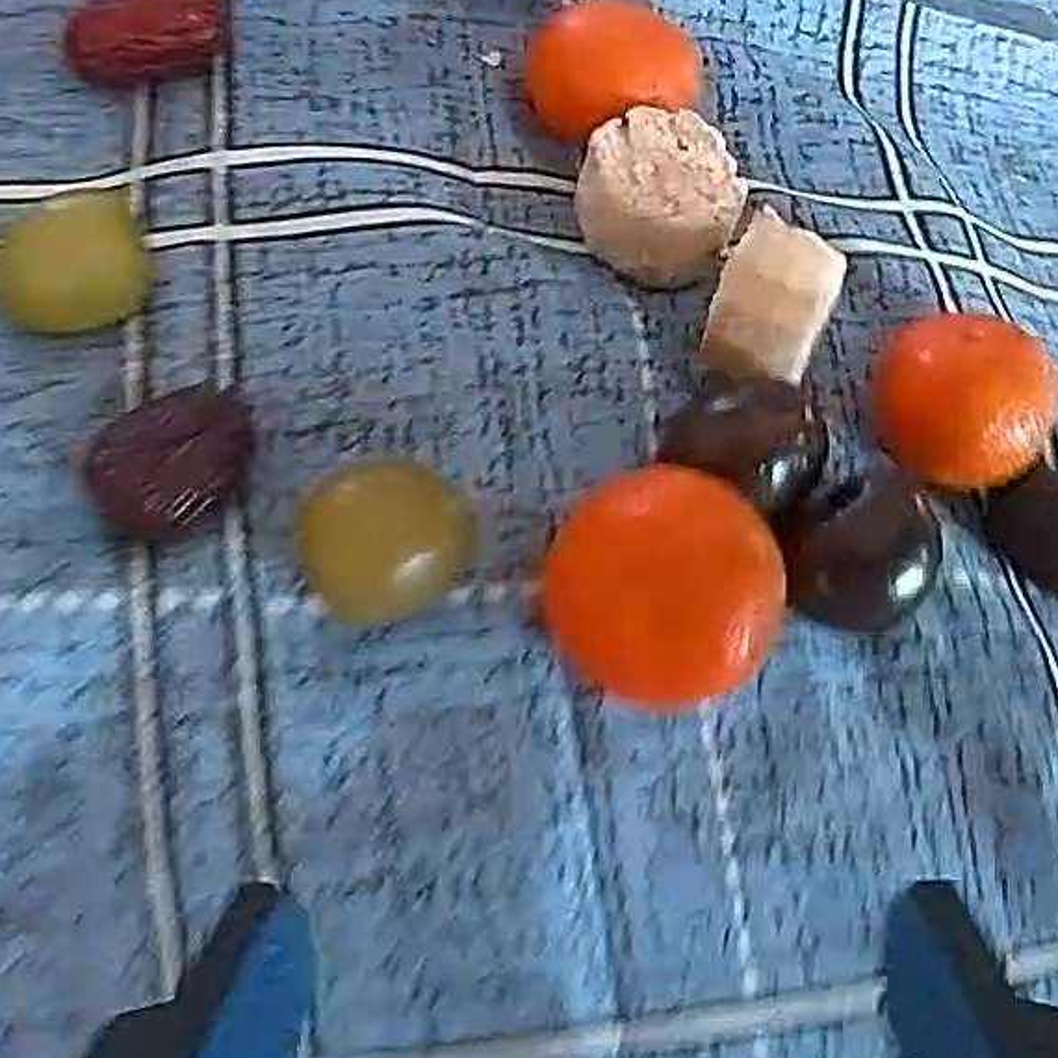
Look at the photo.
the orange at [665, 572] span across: 3.5 centimetres
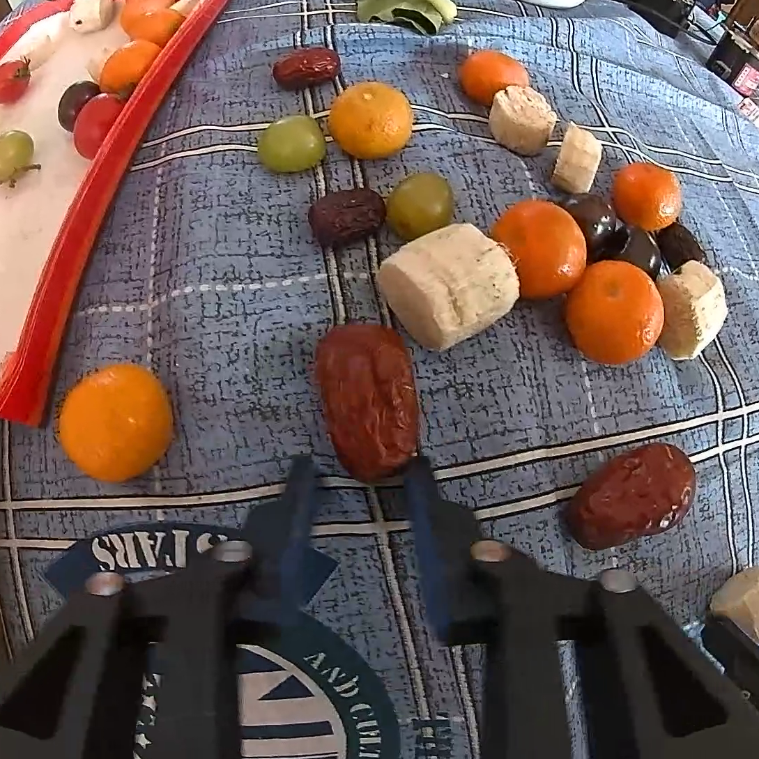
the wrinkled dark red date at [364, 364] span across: 2.6 centimetres
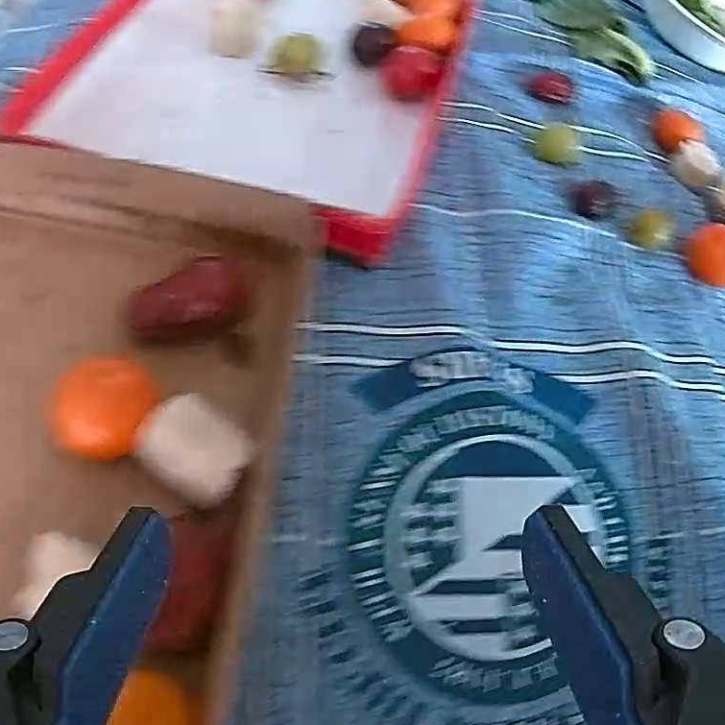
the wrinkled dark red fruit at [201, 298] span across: 2.6 centimetres
